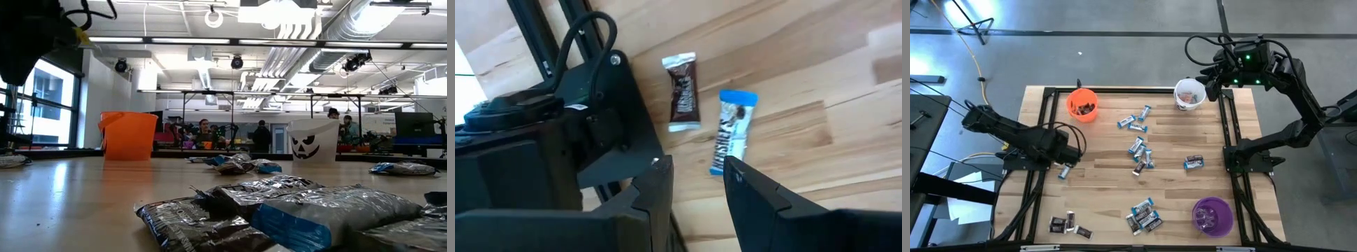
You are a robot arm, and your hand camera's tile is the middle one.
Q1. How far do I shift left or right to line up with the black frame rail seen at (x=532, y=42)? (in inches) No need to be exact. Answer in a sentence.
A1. I need to move sideways to line up with the black frame rail seen at (x=532, y=42), and the move is 6 inches left.

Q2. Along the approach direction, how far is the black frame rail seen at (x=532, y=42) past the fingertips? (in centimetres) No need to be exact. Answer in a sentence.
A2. The gripper's remaining advance to be level with the black frame rail seen at (x=532, y=42) is 15 centimetres.

